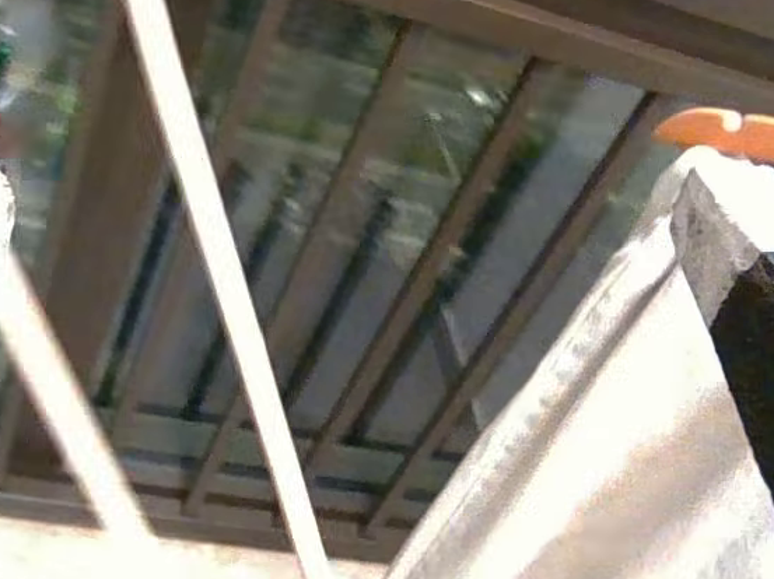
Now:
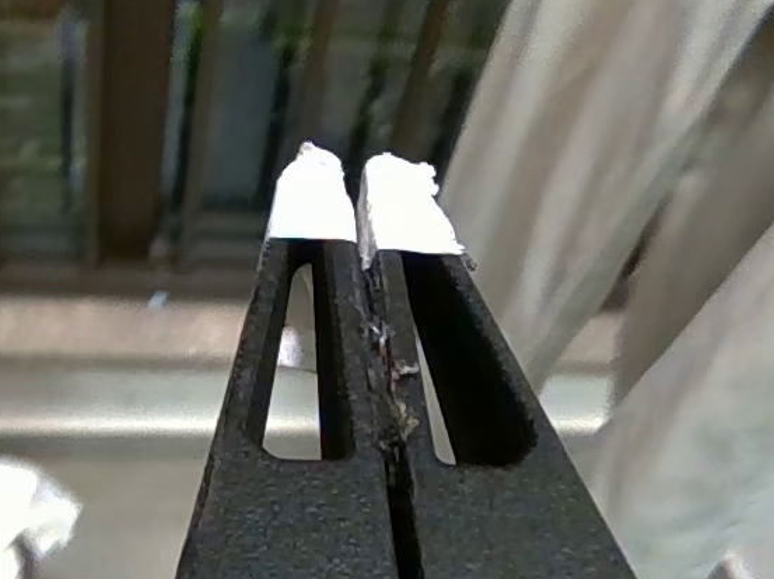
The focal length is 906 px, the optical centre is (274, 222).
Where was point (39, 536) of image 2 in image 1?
out of view
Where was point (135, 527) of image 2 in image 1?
out of view
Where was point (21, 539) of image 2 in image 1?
out of view
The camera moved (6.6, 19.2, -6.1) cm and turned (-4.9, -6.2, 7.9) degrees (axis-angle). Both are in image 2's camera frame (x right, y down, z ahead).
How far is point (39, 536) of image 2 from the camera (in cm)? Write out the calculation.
Same point in image 1: out of view, so can't triangulate
Depth by eye ≈ 82.6 cm
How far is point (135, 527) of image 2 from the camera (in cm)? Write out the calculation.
Same point in image 1: out of view, so can't triangulate
Depth by eye ≈ 112.9 cm
